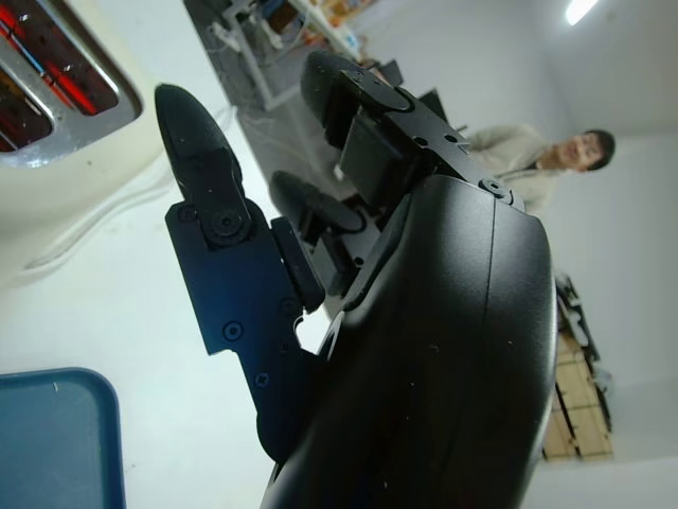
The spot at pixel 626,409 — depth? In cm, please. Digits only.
293.9
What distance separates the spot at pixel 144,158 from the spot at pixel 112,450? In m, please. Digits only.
0.215
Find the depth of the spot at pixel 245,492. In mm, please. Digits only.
312
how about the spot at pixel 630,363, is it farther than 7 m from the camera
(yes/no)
no
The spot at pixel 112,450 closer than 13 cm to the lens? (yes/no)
no
